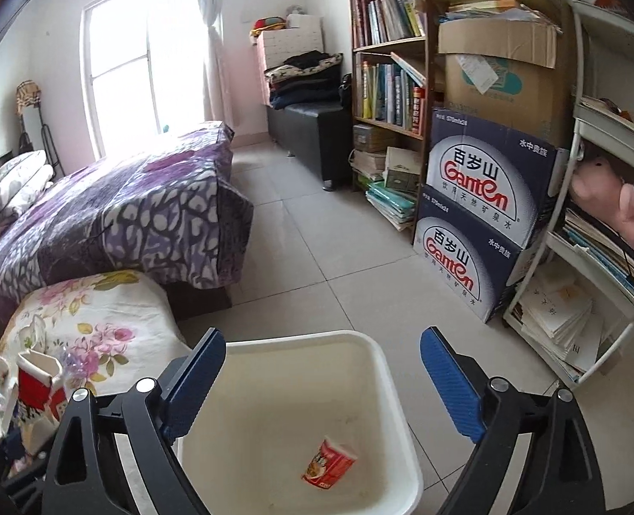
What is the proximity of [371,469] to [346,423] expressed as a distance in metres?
0.102

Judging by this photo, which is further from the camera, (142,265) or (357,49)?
(357,49)

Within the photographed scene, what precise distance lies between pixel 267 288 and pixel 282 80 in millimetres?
1408

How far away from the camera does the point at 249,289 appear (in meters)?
0.745

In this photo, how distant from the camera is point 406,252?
834 millimetres

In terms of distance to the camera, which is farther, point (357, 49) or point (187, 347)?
point (357, 49)

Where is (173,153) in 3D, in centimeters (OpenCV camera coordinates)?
(-49.4, -35.6, 75.6)

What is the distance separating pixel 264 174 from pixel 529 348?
1541 millimetres

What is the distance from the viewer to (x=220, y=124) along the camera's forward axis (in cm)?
134.4

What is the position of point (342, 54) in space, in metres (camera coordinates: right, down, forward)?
(0.159, -1.359, 1.363)

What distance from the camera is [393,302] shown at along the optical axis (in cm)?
67.1

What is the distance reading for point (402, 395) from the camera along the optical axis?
0.467m

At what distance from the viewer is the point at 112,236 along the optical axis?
439mm

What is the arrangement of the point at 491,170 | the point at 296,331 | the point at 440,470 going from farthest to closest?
1. the point at 296,331
2. the point at 491,170
3. the point at 440,470

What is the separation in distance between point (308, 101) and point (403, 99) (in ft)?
2.959

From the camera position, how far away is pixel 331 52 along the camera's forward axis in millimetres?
1489

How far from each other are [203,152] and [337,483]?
0.869 metres

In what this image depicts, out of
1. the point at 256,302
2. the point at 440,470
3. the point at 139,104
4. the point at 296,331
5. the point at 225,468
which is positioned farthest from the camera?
the point at 139,104

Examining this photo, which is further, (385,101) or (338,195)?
(338,195)

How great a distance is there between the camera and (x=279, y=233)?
97.1 centimetres

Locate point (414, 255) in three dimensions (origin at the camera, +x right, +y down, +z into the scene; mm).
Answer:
(321, -8, 822)

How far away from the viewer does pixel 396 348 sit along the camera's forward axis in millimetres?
559

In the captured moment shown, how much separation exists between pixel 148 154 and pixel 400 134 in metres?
1.059
